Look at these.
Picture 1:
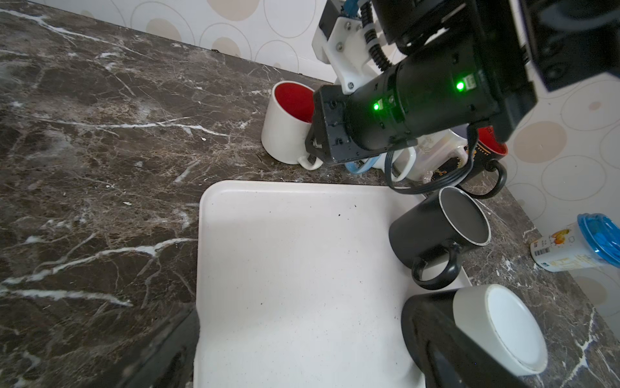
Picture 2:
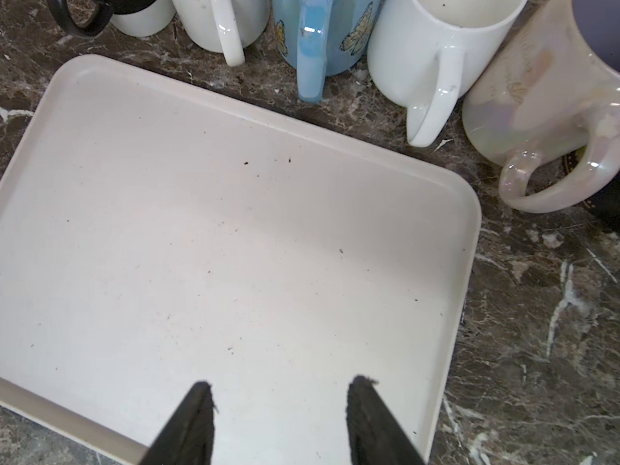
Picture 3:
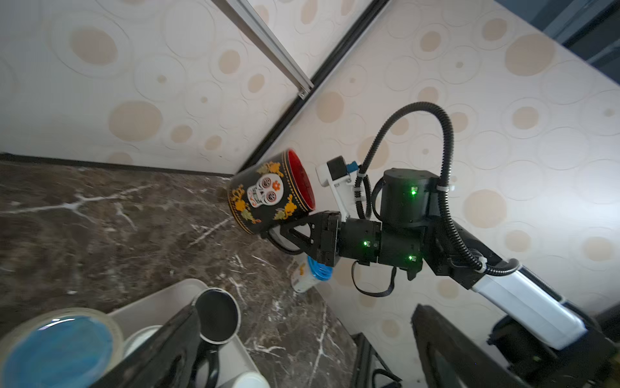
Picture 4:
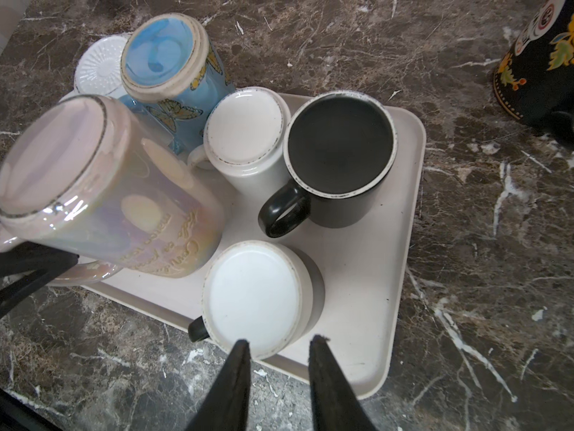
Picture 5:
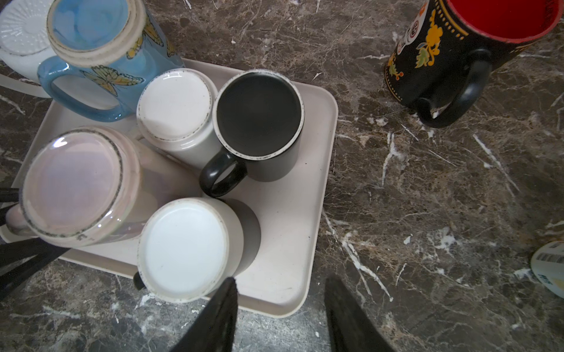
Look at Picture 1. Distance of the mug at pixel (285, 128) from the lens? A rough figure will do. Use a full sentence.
In camera coordinates, the mug at pixel (285, 128) has a depth of 29 centimeters.
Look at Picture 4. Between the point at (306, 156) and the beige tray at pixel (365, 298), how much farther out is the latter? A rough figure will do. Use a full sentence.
From the viewpoint, the beige tray at pixel (365, 298) is farther than the point at (306, 156) by approximately 6 centimeters.
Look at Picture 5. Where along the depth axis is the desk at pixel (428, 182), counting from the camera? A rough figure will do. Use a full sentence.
The desk at pixel (428, 182) appears at a camera distance of 25 centimeters.
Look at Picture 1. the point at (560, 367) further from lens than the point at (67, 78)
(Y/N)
Y
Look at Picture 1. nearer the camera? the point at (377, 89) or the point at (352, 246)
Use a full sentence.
Of the point at (377, 89) and the point at (352, 246), the camera is closer to the point at (377, 89).
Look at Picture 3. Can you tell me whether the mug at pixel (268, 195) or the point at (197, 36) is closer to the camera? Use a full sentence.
Comparing the mug at pixel (268, 195) with the point at (197, 36), the nearer to the camera is the mug at pixel (268, 195).
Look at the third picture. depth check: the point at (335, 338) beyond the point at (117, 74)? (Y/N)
Y
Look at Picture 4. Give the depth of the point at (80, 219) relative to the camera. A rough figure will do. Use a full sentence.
The distance between the lens and the point at (80, 219) is 11 centimeters.
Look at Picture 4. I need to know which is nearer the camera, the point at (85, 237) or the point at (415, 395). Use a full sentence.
The point at (85, 237) and the point at (415, 395) differ in depth, and the closer of them is the point at (85, 237).
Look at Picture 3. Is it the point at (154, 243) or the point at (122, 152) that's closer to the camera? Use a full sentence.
The point at (154, 243) and the point at (122, 152) differ in depth, and the closer of them is the point at (154, 243).
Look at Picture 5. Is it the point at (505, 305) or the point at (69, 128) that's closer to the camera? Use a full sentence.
Comparing how far the point at (505, 305) and the point at (69, 128) are from the camera, the nearer is the point at (505, 305).
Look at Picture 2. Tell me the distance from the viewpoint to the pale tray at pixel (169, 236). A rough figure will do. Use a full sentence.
The distance from the camera to the pale tray at pixel (169, 236) is 26 centimeters.
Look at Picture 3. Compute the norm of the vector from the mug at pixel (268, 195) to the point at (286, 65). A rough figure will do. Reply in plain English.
Straight-line distance, the mug at pixel (268, 195) to the point at (286, 65): 48 centimeters.
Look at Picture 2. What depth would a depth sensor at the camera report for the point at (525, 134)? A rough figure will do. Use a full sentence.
In camera coordinates, the point at (525, 134) has a depth of 23 centimeters.
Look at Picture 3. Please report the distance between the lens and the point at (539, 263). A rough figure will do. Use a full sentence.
The range from the camera to the point at (539, 263) is 58 centimeters.
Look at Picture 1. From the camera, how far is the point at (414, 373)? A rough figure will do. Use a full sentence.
The point at (414, 373) appears at a camera distance of 25 centimeters.
